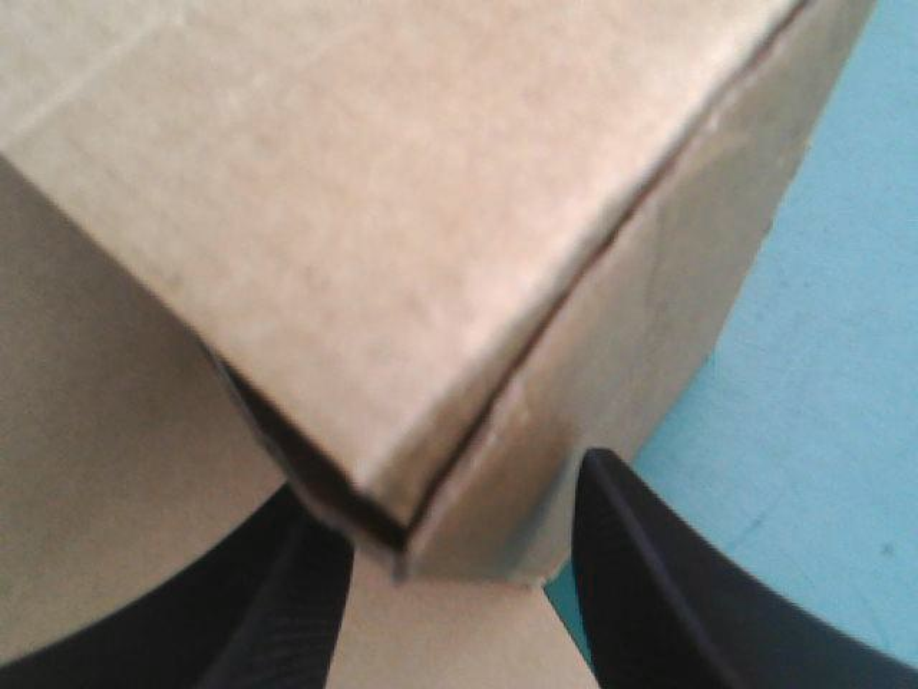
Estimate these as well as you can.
Q: Please give the horizontal and the vertical move that line up the jaws with the box seen at (461, 230). [mm] Positive means left and up.
A: (1, 57)
